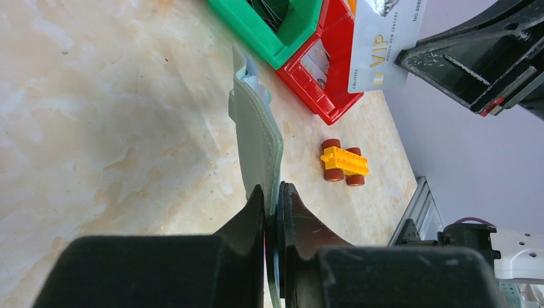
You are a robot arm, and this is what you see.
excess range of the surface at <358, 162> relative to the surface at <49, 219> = 26.7 cm.
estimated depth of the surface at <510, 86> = 22.4 cm.
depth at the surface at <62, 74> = 20.4 cm.
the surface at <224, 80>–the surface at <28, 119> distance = 18.4 cm.
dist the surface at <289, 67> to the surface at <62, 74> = 23.6 cm.
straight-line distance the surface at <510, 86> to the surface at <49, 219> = 35.7 cm.
